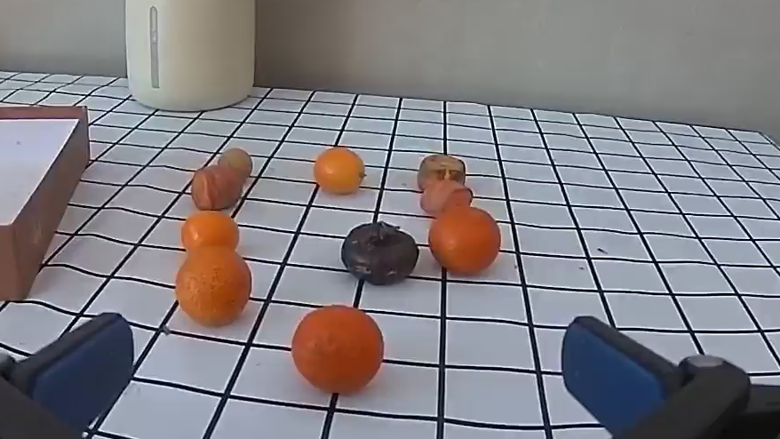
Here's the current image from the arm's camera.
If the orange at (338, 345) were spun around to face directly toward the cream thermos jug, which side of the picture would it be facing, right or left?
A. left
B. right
A. left
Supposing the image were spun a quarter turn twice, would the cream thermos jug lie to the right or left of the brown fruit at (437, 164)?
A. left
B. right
B. right
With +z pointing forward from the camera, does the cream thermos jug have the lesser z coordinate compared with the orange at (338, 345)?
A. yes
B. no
B. no
